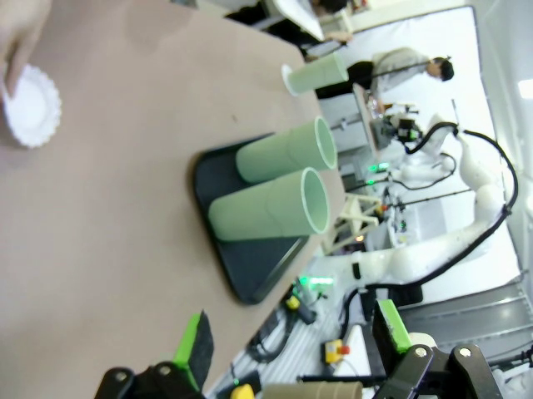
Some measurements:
Question: Tell me the width of the cup at (289, 205) in the real world. I need it in centimeters.
Answer: About 7.3 centimeters.

Question: Can you estimate how long the cup at (289, 205) is? I need it in centimeters.
Answer: About 17.1 centimeters.

